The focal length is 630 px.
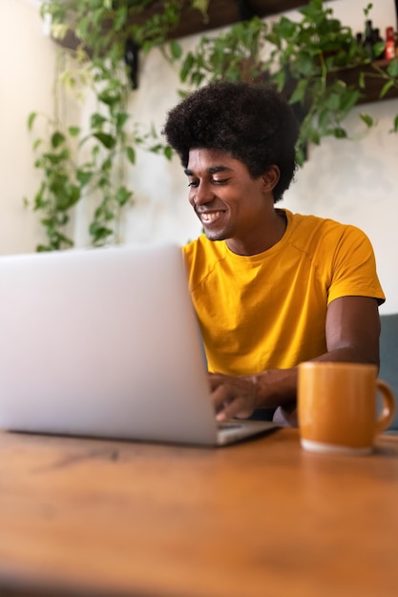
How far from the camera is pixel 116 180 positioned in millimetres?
2902

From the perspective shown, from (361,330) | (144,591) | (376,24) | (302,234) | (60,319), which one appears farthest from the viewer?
(376,24)

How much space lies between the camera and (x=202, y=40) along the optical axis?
2.56 m

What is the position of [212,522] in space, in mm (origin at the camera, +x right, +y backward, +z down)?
(9, -409, 144)

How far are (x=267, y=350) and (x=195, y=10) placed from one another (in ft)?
5.83

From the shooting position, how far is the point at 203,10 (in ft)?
8.33

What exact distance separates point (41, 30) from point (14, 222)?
904 millimetres

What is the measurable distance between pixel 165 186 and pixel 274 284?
1468mm

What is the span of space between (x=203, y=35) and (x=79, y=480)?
2528mm

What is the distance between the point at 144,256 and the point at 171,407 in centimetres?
17

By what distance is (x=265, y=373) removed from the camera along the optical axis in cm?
95

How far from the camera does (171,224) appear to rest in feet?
9.04

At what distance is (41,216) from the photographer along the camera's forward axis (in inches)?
112

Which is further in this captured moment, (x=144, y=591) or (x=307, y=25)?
(x=307, y=25)

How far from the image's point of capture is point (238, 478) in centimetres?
55

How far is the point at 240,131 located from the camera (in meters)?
1.52

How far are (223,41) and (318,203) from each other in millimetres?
728

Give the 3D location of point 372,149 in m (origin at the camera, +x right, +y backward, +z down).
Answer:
(0.65, -2.37, -0.56)

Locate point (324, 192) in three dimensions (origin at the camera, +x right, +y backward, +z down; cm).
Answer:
(48, -243, -41)

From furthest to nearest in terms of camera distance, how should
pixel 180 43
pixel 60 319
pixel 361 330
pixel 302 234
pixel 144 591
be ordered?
pixel 180 43, pixel 302 234, pixel 361 330, pixel 60 319, pixel 144 591

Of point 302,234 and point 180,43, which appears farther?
point 180,43

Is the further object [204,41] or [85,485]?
[204,41]

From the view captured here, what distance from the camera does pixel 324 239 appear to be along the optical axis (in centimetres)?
143
